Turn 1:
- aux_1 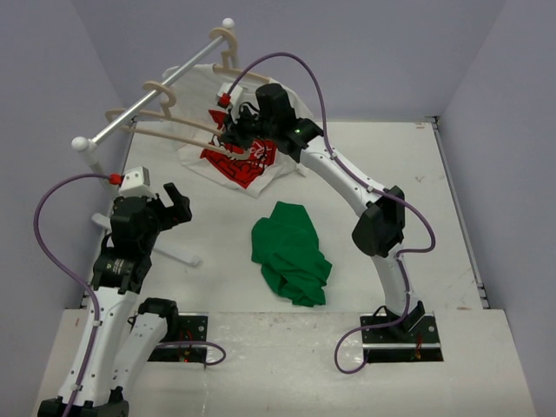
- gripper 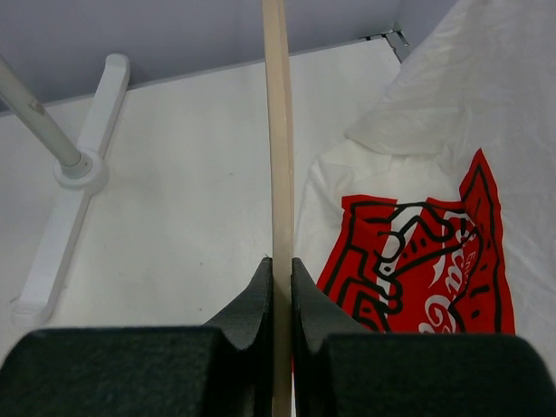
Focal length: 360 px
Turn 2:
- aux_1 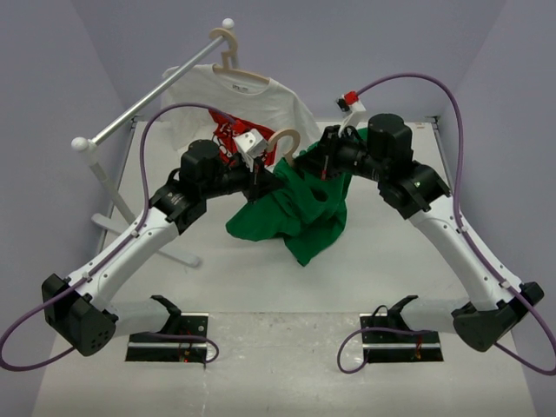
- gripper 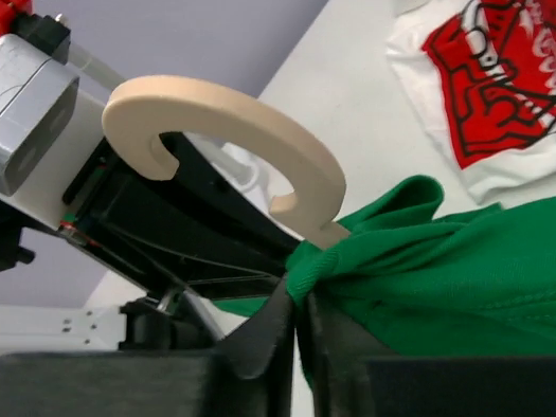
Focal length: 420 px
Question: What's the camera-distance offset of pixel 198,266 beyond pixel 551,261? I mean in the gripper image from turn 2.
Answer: 84 mm.

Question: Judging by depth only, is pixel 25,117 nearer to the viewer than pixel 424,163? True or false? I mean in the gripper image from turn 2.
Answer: True.

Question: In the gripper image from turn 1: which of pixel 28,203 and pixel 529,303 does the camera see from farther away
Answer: Pixel 28,203.

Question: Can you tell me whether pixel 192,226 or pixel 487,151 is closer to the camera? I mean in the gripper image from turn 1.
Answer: Pixel 487,151.

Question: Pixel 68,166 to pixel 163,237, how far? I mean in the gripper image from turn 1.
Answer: 137 mm.

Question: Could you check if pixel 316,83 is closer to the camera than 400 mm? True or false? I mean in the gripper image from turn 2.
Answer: False.

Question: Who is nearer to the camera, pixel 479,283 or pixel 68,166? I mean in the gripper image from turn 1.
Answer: Pixel 479,283.

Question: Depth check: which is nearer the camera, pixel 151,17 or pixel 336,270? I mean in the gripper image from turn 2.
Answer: Pixel 336,270.

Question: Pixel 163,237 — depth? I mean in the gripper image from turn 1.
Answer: 434 mm.

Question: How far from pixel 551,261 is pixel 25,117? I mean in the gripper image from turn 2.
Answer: 180 mm.

